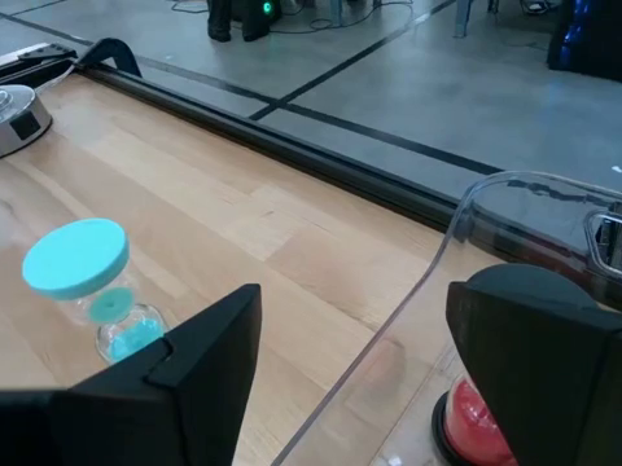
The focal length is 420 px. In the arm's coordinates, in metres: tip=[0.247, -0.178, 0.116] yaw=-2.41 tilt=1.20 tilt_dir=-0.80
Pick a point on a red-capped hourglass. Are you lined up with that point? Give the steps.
Red-capped hourglass: pixel (474, 420)
Going straight down, the gripper lands: below the picture
Gap right in the picture ≈ 0.045 m
Gap up in the picture ≈ 0.009 m
Picture right, in the arm's axes = (cos(yaw), sin(yaw)) = (cos(-2.41), sin(-2.41)) = (-0.744, -0.668)
Picture up, in the arm's axes = (-sin(yaw), cos(yaw)) = (0.668, -0.744)
Move = gap right · picture right + gap up · picture up = 0.045 · (-0.744, -0.668) + 0.009 · (0.668, -0.744) = (-0.027, -0.037) m
New position = tip + move = (0.247, -0.178) + (-0.027, -0.037) = (0.220, -0.215) m
Length of the move = √((-0.027)² + (-0.037)²) = 0.046 m
Lined up (within 0.02 m)? 0.046 ≥ 0.02, so no
